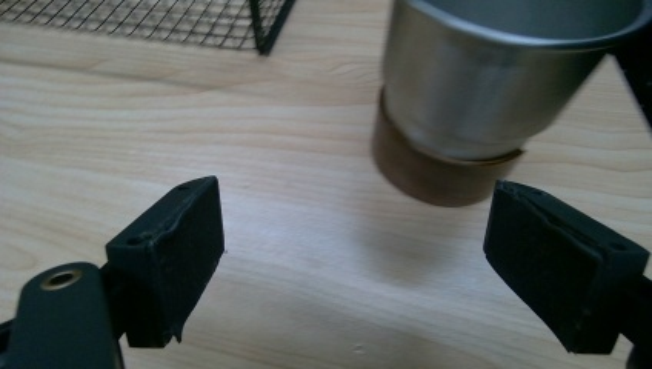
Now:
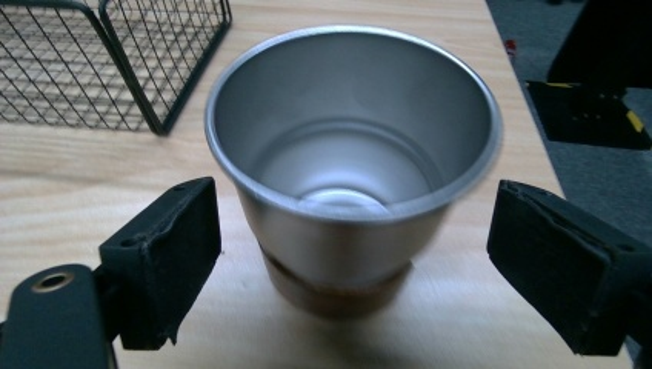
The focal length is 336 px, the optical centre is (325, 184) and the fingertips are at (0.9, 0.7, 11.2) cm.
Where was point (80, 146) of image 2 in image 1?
[190, 60]
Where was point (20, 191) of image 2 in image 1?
[144, 91]
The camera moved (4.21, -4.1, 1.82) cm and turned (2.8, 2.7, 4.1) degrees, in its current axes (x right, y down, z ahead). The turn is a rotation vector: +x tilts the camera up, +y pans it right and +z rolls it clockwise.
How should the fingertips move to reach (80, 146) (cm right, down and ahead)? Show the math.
Match in image 1: (190, 60)
Lens distortion: small
Corrected for the turn = (190, 60) rotated by (-2.8, -2.7, -4.1) degrees = (166, 86)
Parallax in x = 166 - 80 = 86 px
Pixels from centre = 166 - 325 = -159 px
Depth = (focal length × move right - pixels from centre × move ahead) / parallax = (336 × 4.21 - (-159) × 1.82) / 86 = (1414.56 - (-289.38)) / 86 = 1703.94 / 86 = 19.8 cm
Right of the camera ≈ -14.6 cm
Down from the camera ≈ -2.2 cm
Offset = (right, down, depth) - fingertips = (-14.6, -2.2, 19.8) - (0.9, 0.7, 11.2) = (-15.5, -2.9, 8.6) cm
Between the fingers? no
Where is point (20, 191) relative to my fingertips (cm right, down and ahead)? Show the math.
Match in image 1: (144, 91)
Lens distortion: small
Corrected for the turn = (144, 91) rotated by (-2.8, -2.7, -4.1) degrees = (119, 120)
Parallax in x = 119 - 20 = 99 px
Pixels from centre = 119 - 325 = -206 px
Depth = (focal length × move right - pixels from centre × move ahead) / parallax = (336 × 4.21 - (-206) × 1.82) / 99 = (1414.56 - (-374.92)) / 99 = 1789.48 / 99 = 18.1 cm
Right of the camera ≈ -16.6 cm
Down from the camera ≈ 0.4 cm
Offset = (right, down, depth) - fingertips = (-16.6, 0.4, 18.1) - (0.9, 0.7, 11.2) = (-17.5, -0.3, 6.9) cm
Between the fingers? no
